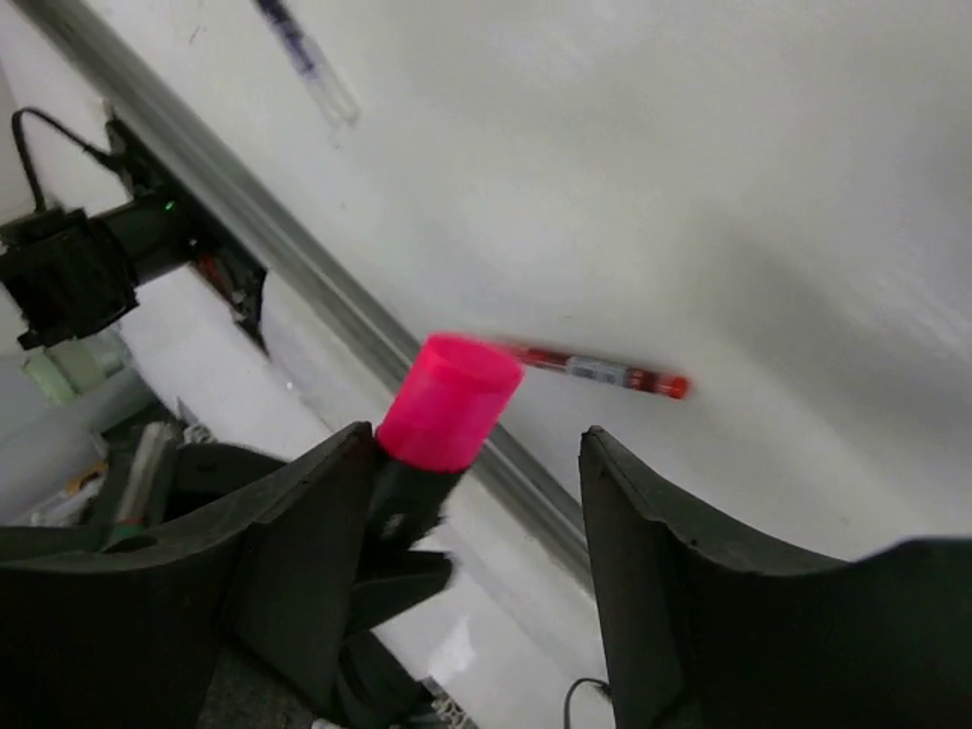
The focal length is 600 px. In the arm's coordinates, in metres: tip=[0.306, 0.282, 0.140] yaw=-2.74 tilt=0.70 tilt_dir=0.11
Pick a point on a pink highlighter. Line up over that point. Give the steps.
Pink highlighter: at (457, 391)
Going straight down, the gripper lands at: (479, 433)
Error right in the image ≈ -0.006 m
Error up in the image ≈ 0.012 m
Image right, in the arm's axes = (cos(yaw), sin(yaw)) = (cos(-2.74), sin(-2.74)) = (-0.920, -0.391)
Image up, in the arm's axes = (-sin(yaw), cos(yaw)) = (0.391, -0.920)
Move = error right × image right + error up × image up = -0.006 × (-0.920, -0.391) + 0.012 × (0.391, -0.920) = (0.010, -0.009) m
Target = tip + move = (0.306, 0.282) + (0.010, -0.009) = (0.316, 0.273) m
Length of the move = √(0.010² + (-0.009)²) = 0.013 m
Lined up already (within 0.02 m)? 0.013 < 0.02, so yes
